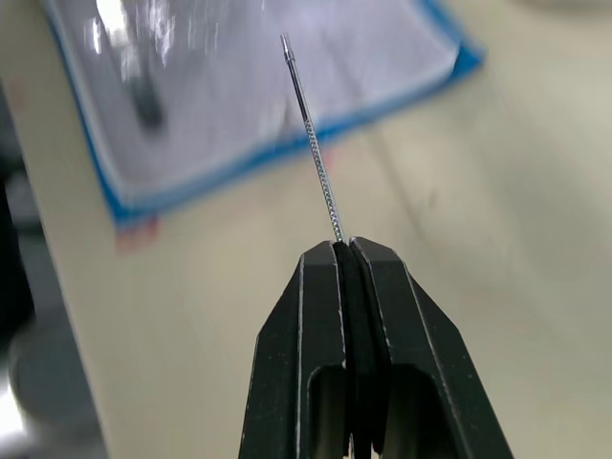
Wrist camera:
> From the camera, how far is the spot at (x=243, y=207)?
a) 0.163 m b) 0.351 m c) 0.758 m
a
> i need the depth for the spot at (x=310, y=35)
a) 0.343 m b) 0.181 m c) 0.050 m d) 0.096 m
b
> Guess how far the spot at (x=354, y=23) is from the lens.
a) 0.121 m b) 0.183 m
b
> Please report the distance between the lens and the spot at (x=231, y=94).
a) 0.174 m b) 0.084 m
a
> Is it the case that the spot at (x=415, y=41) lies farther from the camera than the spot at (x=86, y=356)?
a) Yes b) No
a
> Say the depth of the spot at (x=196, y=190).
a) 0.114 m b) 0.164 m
b
